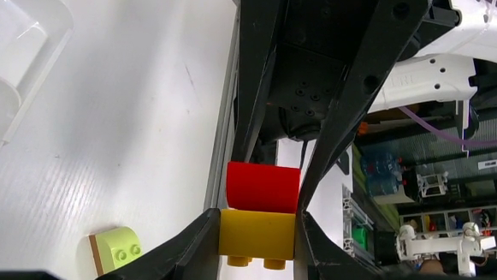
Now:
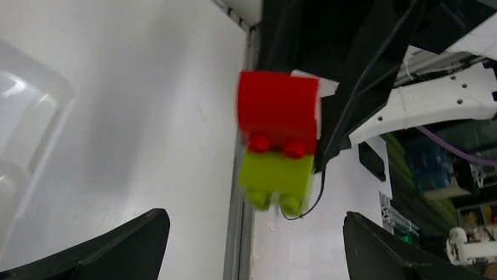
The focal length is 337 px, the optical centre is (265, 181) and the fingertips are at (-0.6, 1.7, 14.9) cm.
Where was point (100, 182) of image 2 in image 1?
[86, 126]
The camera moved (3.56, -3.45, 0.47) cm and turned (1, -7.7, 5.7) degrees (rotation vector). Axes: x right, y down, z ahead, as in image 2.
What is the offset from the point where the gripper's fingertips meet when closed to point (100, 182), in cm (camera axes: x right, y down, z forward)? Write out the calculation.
Match in image 1: (86, 126)
Lens distortion: small
Corrected for the turn = (86, 126) rotated by (-1, 7.7, -5.7) degrees = (137, 150)
Parallax in x = 137 - 100 = 37 px
Pixels from centre = 137 - 265 = -128 px
Depth = (focal length * move right - pixels from centre * move ahead) / parallax = (337 * 3.56 - (-128) * 0.47) / 37 = (1199.72 - (-60.16)) / 37 = 1259.88 / 37 = 34.1 cm
Right of the camera = (x - centre x) * depth / focal length = (100 - 265) * 34.1 / 337 = -16.7 cm
Down from the camera = (y - centre y) * depth / focal length = (182 - 181) * 34.1 / 337 = 0.1 cm
Offset = (right, down, depth) - fingertips = (-16.7, 0.1, 34.1) - (-0.6, 1.7, 14.9) = (-16.1, -1.6, 19.2) cm
Would the fingertips close on that exact spot? no
